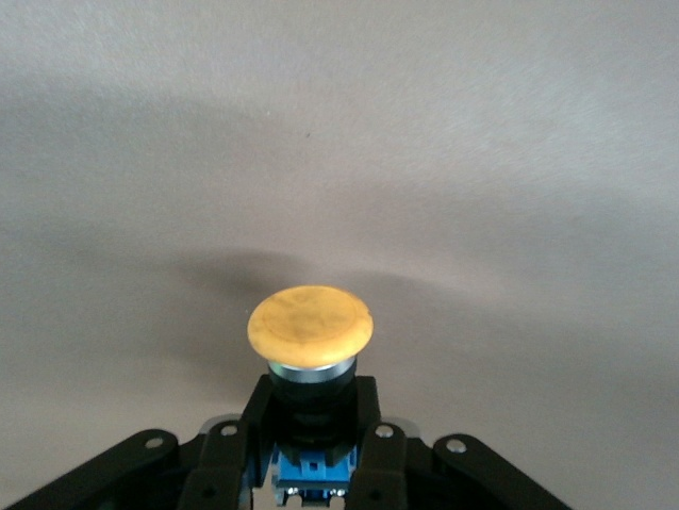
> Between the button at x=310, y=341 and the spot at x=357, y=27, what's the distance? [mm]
126 mm
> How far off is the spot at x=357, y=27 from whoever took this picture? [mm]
166 mm
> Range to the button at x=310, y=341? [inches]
4.7 in
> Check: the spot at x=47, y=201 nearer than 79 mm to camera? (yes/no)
no
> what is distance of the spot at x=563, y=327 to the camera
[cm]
20.5 cm
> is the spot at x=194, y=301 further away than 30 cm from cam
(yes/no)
no
